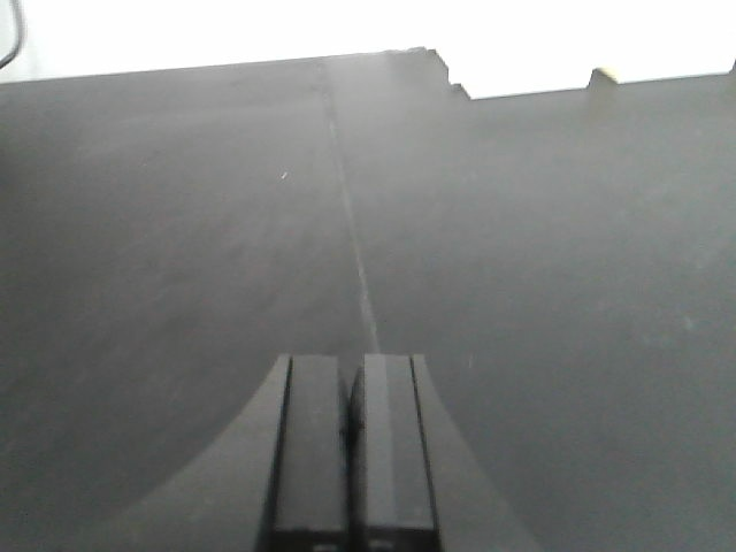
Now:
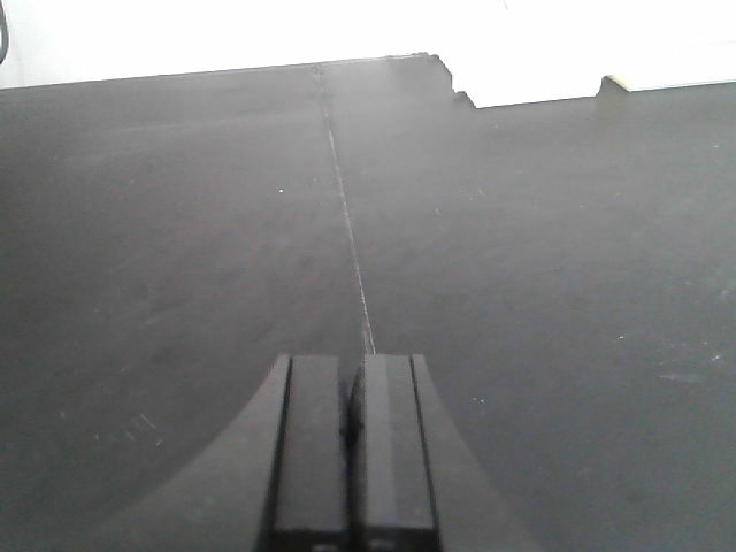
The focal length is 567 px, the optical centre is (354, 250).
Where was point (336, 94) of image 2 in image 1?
[336, 87]
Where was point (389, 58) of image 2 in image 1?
[388, 52]
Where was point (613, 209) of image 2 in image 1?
[598, 191]
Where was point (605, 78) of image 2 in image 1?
[595, 71]
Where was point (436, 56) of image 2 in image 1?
[433, 51]
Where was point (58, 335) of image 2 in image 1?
[75, 303]
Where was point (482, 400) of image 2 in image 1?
[469, 359]
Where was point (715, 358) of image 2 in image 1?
[687, 322]
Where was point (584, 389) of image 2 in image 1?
[564, 348]
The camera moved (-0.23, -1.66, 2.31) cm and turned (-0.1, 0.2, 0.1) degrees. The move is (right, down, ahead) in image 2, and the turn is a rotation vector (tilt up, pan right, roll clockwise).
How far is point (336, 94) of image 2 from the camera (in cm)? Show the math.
In image 1: (336, 87)
Lens distortion: small
With the camera's turn undone = (336, 87) rotated by (0.1, -0.2, -0.1) degrees = (334, 86)
Parallax in y = 86 - 94 = -8 px, too small to triangulate
Depth by eye ≈ 67.1 cm
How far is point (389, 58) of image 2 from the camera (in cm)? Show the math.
In image 1: (388, 52)
Lens distortion: small
With the camera's turn undone = (388, 52) rotated by (0.1, -0.2, -0.1) degrees = (386, 51)
Parallax in y = 51 - 58 = -7 px, too small to triangulate
Depth by eye ≈ 77.5 cm
